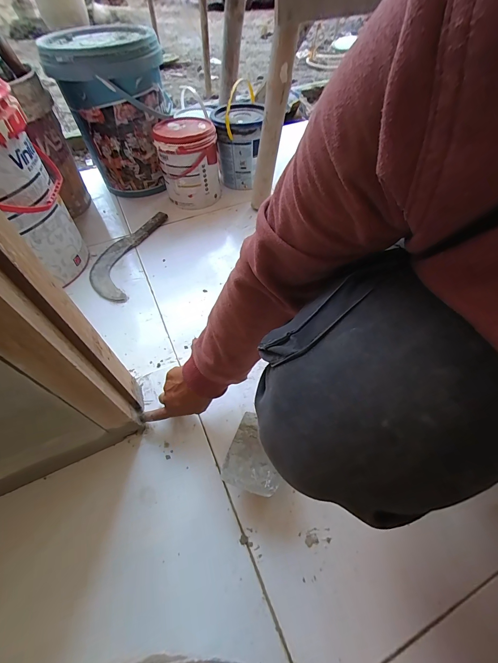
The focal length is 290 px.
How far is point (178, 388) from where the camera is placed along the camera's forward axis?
0.451 m

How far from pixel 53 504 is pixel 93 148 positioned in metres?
0.920

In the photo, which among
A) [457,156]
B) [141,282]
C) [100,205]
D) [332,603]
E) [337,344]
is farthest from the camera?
[100,205]

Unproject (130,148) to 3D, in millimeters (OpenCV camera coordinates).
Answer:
(-346, -535, 835)

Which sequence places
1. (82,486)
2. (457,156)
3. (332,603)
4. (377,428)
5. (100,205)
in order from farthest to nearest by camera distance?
(100,205)
(82,486)
(332,603)
(377,428)
(457,156)

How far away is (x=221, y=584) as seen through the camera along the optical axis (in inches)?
14.89

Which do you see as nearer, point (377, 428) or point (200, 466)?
point (377, 428)

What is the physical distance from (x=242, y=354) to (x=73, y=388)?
0.684 ft

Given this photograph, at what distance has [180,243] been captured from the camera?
0.824 metres

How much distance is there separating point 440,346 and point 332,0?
0.878 metres

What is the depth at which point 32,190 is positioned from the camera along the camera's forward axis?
1.907 ft

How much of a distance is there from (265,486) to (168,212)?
80.4 centimetres

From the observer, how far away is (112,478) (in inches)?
18.16

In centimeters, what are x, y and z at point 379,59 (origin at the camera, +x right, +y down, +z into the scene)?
(6.2, -13.0, 13.6)

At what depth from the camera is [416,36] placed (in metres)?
0.112

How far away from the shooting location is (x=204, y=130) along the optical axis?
798 mm

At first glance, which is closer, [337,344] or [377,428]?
[377,428]

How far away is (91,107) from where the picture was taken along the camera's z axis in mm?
750

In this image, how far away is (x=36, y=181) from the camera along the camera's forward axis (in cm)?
58.7

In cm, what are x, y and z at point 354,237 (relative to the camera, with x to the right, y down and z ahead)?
(7.6, -6.8, 20.7)

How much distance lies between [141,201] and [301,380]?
0.986m

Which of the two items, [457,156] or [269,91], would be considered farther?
[269,91]

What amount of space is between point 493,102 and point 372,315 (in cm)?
11.3
